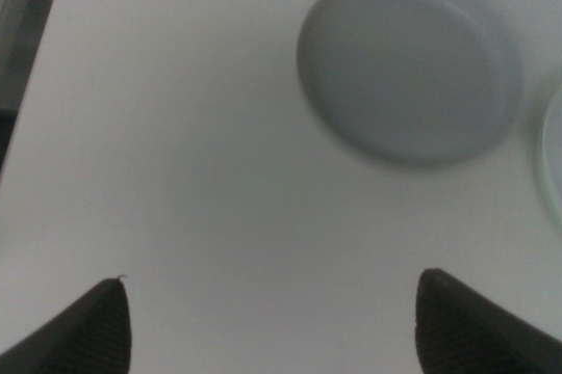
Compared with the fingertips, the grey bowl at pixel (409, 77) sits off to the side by 12.6 centimetres right.
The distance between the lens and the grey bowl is 40.4 centimetres.
